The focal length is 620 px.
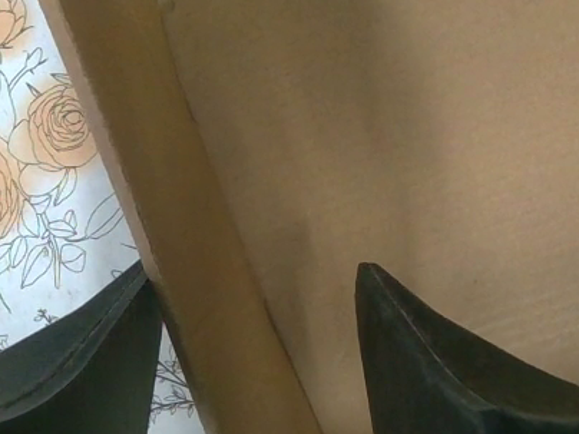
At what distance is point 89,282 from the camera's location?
197 millimetres

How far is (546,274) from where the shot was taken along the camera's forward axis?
175 millimetres

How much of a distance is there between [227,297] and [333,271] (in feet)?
0.121

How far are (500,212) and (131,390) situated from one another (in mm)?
112

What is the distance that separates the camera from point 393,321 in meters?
0.109

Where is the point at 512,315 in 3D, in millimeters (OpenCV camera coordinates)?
(64, 28, 178)

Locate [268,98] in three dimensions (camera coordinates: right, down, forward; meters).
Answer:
(-0.006, -0.035, 0.178)

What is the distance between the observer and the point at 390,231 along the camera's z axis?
17.9cm

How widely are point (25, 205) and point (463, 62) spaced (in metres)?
0.141

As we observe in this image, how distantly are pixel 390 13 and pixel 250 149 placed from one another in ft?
0.181

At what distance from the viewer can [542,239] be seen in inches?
6.85

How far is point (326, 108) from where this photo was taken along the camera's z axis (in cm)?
17.6

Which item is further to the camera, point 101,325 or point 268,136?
point 268,136

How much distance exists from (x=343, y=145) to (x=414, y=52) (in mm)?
33

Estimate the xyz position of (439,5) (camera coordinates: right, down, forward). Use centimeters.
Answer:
(4.1, -5.8, 16.8)

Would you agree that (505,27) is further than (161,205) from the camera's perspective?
Yes

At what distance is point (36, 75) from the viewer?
189 millimetres

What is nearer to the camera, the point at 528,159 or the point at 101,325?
the point at 101,325

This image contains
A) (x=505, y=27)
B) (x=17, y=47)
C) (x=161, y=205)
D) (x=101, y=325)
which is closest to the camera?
(x=101, y=325)

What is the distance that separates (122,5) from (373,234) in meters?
0.093

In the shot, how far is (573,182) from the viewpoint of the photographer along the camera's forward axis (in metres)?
0.171

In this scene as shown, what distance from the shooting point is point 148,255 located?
0.131 meters

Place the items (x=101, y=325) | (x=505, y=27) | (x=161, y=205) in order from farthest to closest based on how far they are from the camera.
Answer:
(x=505, y=27), (x=161, y=205), (x=101, y=325)
